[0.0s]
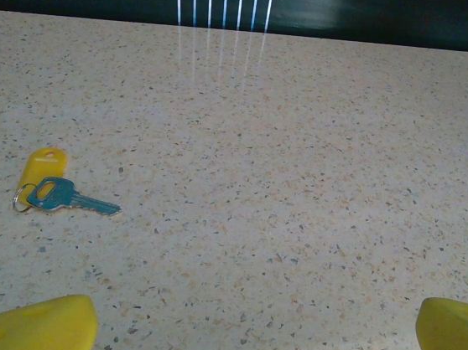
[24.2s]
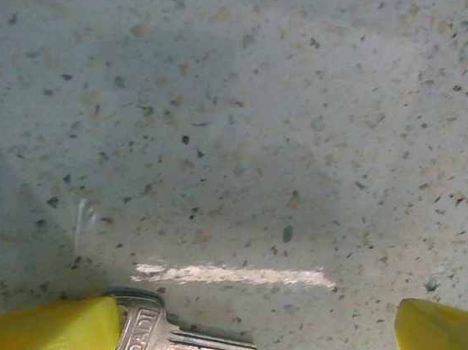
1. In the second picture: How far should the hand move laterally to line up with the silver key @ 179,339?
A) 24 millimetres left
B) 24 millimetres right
A
